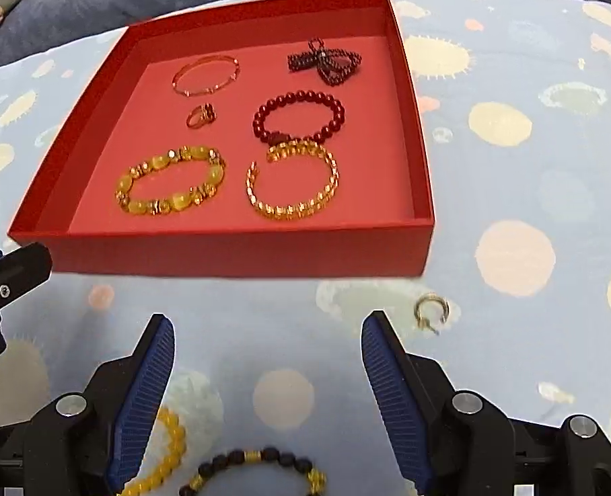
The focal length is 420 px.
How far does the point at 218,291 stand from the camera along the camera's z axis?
0.226m

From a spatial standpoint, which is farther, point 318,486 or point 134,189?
point 134,189

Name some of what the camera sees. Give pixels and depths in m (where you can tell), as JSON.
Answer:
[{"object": "small gold hoop", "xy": [430, 310]}, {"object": "yellow bracelet", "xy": [171, 448]}, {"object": "red tray", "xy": [237, 255], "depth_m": 0.204}]

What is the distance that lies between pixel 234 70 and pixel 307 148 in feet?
0.423

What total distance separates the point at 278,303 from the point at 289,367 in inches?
1.40

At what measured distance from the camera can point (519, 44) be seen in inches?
12.26

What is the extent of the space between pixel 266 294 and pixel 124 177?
0.470ft

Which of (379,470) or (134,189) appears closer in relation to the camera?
(379,470)

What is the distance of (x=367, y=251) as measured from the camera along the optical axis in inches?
7.60

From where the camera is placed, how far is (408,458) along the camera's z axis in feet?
0.258

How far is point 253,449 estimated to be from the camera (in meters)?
0.179

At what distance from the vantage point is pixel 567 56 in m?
0.295

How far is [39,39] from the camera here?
0.790 metres

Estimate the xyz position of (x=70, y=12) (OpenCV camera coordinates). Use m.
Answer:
(-0.550, -0.558, 0.757)

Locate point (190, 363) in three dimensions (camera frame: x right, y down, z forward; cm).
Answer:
(-5.9, 6.1, 20.6)

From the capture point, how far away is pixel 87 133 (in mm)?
284

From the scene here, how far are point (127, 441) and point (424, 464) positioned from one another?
0.059 m

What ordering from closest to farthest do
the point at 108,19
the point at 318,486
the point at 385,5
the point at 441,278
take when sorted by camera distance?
1. the point at 318,486
2. the point at 441,278
3. the point at 385,5
4. the point at 108,19
